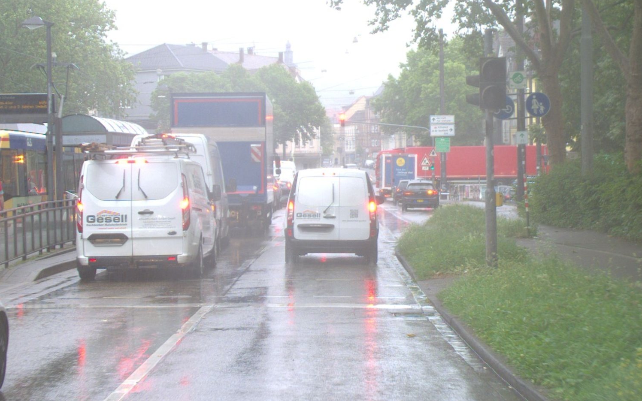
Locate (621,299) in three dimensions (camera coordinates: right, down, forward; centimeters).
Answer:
(283, 92, 1383)

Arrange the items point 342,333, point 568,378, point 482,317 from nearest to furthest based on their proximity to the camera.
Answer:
point 568,378
point 482,317
point 342,333

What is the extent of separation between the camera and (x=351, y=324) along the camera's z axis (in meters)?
26.9

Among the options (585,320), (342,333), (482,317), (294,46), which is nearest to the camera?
(585,320)

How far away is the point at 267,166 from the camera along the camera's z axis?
39318 mm

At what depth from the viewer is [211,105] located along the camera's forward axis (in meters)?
39.4

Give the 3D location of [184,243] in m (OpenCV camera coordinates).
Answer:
(-2.12, 0.66, 22.88)

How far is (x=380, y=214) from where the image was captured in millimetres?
26914

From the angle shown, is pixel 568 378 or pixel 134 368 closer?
pixel 568 378

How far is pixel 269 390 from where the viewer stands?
39204 mm

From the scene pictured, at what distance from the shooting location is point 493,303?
55.3ft

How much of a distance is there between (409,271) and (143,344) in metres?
5.98

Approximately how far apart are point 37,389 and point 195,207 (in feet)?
36.2

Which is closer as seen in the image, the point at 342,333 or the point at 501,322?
the point at 501,322

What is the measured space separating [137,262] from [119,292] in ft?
1.77

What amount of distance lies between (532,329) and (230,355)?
27.3m

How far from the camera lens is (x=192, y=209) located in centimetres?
2295

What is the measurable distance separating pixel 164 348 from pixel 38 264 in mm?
4147

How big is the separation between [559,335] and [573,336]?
17 cm

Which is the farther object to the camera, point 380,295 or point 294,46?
point 294,46

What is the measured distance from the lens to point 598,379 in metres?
9.80

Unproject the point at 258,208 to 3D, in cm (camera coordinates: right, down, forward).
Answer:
(-166, 21, 3927)

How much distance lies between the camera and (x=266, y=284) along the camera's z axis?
39318mm
